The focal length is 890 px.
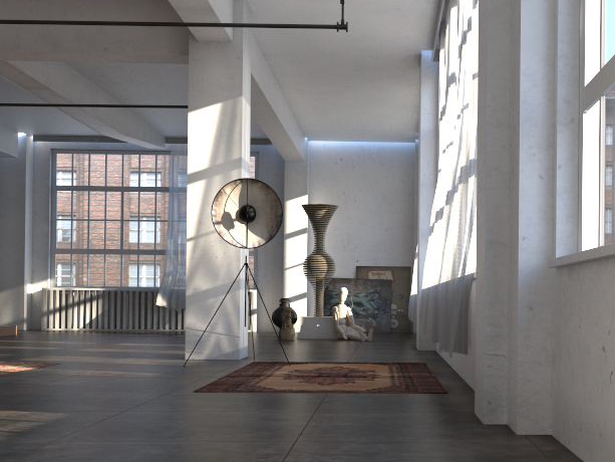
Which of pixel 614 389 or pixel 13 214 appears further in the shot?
pixel 13 214

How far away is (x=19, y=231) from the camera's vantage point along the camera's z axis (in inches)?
747

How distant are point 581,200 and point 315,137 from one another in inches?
565

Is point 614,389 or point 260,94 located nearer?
point 614,389

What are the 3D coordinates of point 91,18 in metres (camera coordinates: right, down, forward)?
(-2.35, -2.32, 10.40)

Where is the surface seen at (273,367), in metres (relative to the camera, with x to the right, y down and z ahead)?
(-0.33, 1.32, 8.66)

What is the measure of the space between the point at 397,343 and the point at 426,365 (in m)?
4.50

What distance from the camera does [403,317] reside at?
1830 cm

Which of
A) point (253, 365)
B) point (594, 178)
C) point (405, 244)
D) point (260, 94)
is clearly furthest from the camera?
point (405, 244)

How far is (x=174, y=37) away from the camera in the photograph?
10308 mm

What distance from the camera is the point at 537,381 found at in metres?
4.26

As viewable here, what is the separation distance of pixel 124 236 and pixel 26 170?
7.63ft

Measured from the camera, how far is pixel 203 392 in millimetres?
6338

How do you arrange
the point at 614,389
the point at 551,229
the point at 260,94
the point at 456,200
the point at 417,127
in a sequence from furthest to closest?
the point at 417,127, the point at 260,94, the point at 456,200, the point at 551,229, the point at 614,389

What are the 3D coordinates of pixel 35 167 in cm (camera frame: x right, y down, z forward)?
(-557, -128, 1943)

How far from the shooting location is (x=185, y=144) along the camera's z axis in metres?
19.0

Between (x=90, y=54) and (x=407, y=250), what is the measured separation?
960cm

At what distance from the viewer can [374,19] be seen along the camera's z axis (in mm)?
10663

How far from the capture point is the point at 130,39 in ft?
34.0

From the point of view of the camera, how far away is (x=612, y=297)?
10.2ft

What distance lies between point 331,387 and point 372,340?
7.87 meters

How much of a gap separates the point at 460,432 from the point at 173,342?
9635 mm

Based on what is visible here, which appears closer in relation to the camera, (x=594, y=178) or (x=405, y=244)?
(x=594, y=178)
